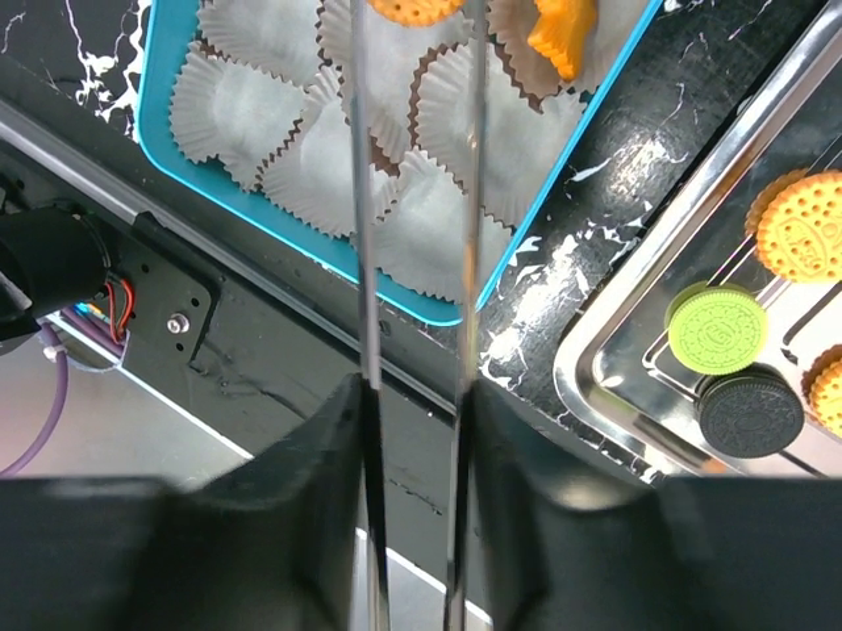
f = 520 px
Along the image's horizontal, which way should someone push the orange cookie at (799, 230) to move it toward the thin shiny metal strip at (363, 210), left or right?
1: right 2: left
2
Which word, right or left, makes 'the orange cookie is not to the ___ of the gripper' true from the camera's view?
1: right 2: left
2
